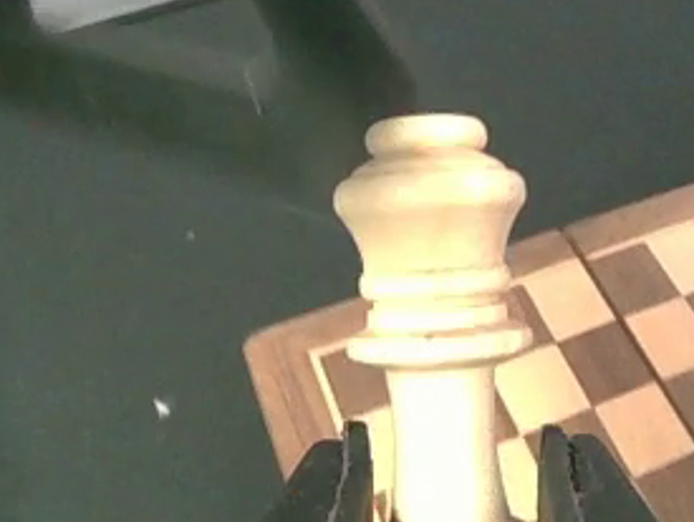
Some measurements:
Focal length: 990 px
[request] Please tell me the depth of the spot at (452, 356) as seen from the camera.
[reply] Maybe 7.5 centimeters.
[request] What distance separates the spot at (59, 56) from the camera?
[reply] About 11.0 centimeters from the camera.
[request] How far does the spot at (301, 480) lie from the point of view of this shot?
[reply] It's roughly 8.3 centimeters from the lens.
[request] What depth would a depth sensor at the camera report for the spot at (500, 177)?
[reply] Depth: 7.8 centimeters.
